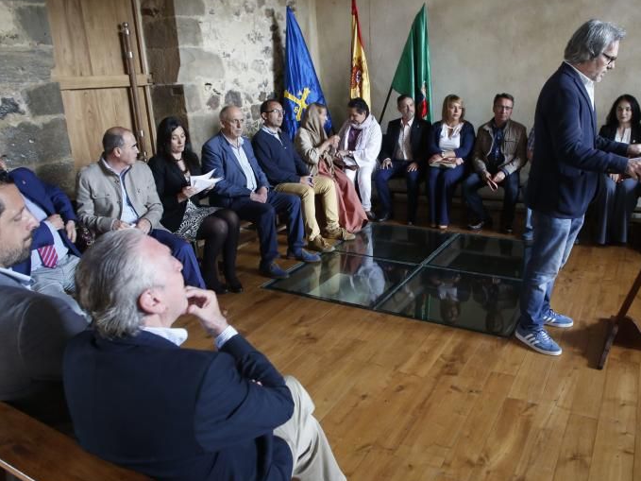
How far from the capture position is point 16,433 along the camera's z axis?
4.03ft

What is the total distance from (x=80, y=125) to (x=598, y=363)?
3.57 meters

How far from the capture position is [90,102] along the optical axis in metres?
3.95

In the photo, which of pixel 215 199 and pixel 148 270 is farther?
pixel 215 199

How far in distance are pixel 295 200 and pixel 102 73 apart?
1.68 meters

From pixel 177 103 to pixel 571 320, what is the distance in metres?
3.18

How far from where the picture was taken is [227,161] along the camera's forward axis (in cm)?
378

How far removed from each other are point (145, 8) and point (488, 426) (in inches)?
149

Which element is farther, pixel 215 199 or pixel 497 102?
pixel 497 102

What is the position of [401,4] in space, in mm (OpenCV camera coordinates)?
(778, -2254, 5133)

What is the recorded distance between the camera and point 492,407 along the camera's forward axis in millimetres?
2198

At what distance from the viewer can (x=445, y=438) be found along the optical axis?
2.04m

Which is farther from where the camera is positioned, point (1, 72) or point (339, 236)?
point (339, 236)

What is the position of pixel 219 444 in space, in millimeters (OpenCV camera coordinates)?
(-195, 395, 1078)

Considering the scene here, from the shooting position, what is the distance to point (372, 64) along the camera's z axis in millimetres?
5472

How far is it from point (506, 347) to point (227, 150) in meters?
2.24

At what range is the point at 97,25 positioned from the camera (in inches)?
155

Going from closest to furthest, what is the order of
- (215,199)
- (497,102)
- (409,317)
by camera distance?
(409,317) < (215,199) < (497,102)

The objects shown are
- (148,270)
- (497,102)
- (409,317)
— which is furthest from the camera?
(497,102)

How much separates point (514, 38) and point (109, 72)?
337cm

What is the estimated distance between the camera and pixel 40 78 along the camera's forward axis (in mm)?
3285

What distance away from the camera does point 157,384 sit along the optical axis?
102 cm

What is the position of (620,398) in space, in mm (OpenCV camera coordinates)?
(1243, 652, 2202)
